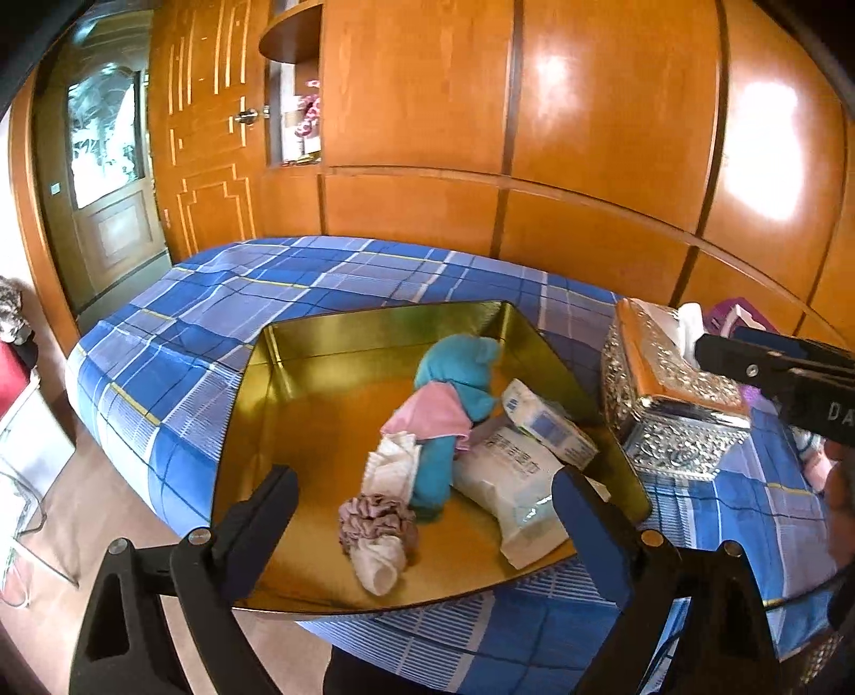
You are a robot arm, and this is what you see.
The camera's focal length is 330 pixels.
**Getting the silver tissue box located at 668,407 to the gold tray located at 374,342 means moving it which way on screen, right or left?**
left

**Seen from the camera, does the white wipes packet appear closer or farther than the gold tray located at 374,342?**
closer

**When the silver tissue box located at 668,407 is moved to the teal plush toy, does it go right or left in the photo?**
left

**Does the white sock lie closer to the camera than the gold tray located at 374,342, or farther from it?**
closer

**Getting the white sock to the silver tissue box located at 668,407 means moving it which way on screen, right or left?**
right

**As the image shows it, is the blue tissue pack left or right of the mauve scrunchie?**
right

